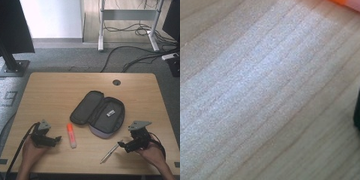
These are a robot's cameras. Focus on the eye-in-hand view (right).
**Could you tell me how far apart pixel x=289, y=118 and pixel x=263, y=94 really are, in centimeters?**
1.3 cm.

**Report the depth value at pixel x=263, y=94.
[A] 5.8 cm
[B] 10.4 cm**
B

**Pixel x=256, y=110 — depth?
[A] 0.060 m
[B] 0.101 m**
B

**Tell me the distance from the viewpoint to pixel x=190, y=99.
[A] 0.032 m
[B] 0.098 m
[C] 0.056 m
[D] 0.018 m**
B

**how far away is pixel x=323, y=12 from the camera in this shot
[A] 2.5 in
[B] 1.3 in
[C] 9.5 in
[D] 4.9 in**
D

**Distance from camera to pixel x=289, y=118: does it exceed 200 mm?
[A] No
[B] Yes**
A

